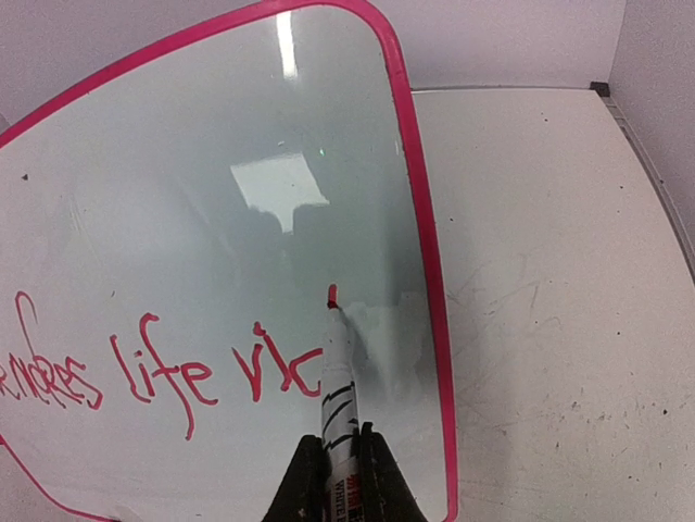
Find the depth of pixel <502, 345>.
Maybe 26.8 cm.
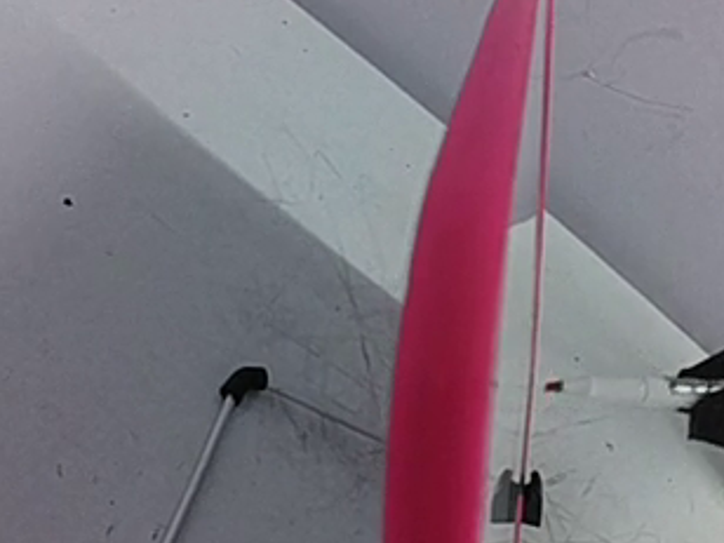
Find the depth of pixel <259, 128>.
Maybe 52.9 cm.
